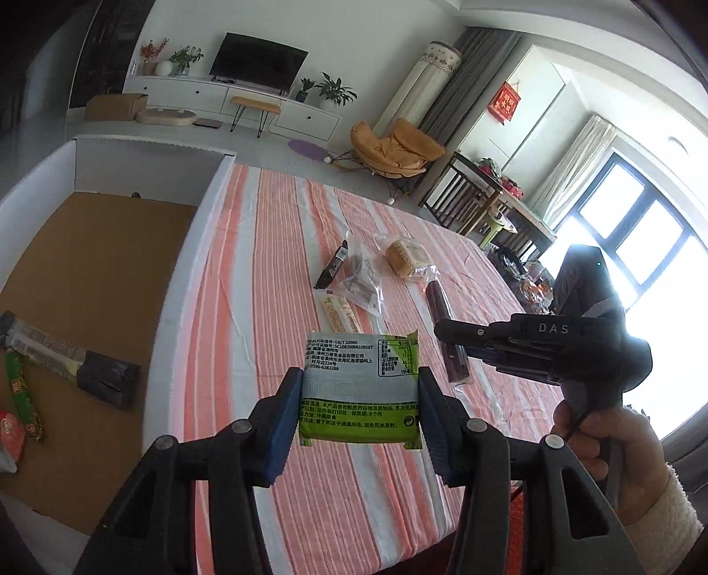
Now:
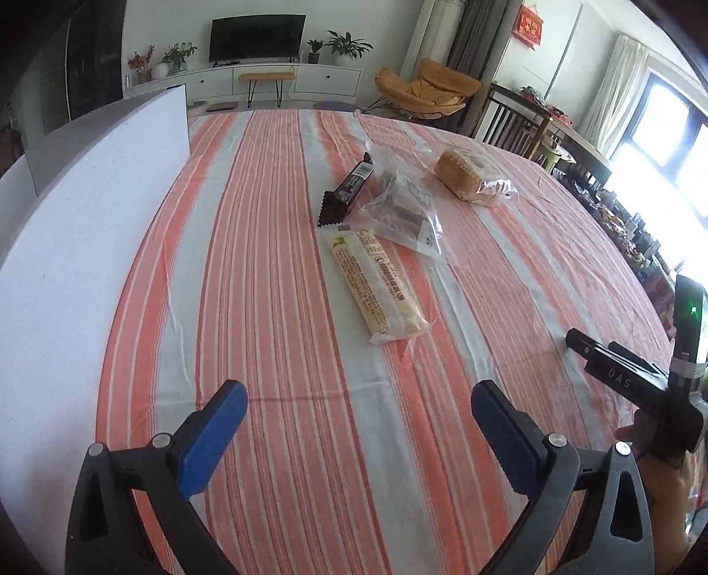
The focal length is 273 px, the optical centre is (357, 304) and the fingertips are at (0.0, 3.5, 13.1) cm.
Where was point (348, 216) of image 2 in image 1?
[331, 285]
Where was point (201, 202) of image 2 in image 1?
[239, 255]
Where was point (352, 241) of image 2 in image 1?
[335, 301]
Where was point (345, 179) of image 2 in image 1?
[332, 259]
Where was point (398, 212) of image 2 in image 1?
[360, 287]
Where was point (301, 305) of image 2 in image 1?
[308, 333]
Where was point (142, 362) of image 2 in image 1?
[219, 351]
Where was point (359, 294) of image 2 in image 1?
[337, 331]
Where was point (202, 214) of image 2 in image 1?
[242, 264]
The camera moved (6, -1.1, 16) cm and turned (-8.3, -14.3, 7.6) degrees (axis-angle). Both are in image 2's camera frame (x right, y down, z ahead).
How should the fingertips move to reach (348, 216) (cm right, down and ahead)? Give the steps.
Match in image 1: (331, 285)
Lens distortion: small
With the camera's turn undone = (331, 285) rotated by (8.3, 14.3, -7.6) degrees = (395, 243)
Parallax in x = 395 - 348 = 47 px
Pixels from centre = 395 - 357 = 38 px
Depth = (focal length * move right - pixels from centre * move ahead) / parallax = (273 * 6 - 38 * 16) / 47 = (1638 - 608) / 47 = 1030 / 47 = 21.9 cm
Right of the camera ≈ -0.8 cm
Down from the camera ≈ -7.3 cm
From the fingertips = (right, down, depth) - fingertips = (-0.8, -7.3, 21.9) - (0.0, 3.5, 13.1) = (-0.8, -10.8, 8.8) cm
Would the fingertips close on that exact spot? no
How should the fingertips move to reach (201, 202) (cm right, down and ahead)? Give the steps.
Match in image 1: (239, 255)
Lens distortion: too large to triangulate
Estimated depth ≈ 21.0 cm
Right of the camera ≈ -14.5 cm
Down from the camera ≈ -9.4 cm
From the fingertips = (right, down, depth) - fingertips = (-14.5, -9.4, 21.0) - (0.0, 3.5, 13.1) = (-14.5, -12.9, 7.9) cm
Would the fingertips close on that exact spot? no
